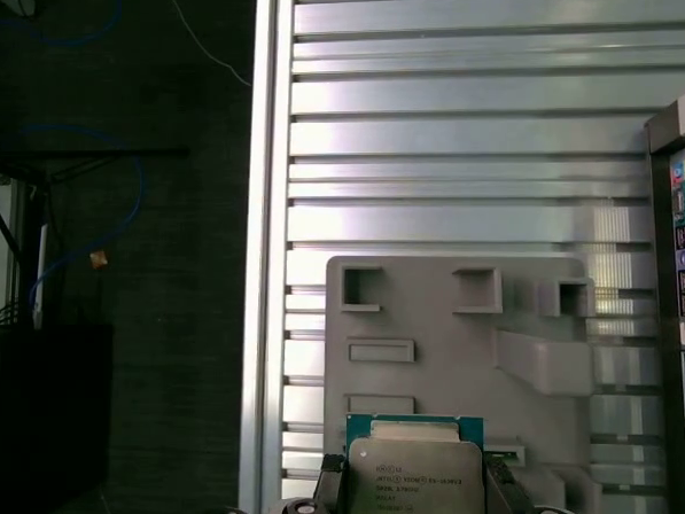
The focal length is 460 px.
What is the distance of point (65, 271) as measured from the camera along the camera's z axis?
1.328 m

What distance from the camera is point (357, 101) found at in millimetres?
419

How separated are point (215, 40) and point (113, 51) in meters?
0.323

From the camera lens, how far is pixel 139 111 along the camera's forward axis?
1.367 metres

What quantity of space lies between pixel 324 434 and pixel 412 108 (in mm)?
297

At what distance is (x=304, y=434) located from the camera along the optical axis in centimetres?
40.0

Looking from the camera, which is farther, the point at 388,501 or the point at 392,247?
the point at 392,247

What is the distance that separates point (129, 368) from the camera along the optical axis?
1.293 metres

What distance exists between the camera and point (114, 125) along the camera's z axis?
1370 millimetres

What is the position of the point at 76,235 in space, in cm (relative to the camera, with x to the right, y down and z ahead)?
(-78.9, -6.3, 133.5)

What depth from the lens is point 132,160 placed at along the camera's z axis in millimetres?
1346

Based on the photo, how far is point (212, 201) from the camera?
1322mm

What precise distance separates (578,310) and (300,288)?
0.760 ft

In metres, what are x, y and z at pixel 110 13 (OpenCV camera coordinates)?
(-0.726, -0.764, 1.406)

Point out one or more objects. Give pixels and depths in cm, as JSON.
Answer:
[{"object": "cpu", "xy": [415, 470], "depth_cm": 14.5}, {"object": "grey tray", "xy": [457, 309], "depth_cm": 37.8}]

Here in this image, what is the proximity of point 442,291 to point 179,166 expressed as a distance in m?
1.143

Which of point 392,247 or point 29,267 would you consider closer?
point 392,247

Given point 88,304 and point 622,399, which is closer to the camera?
point 622,399
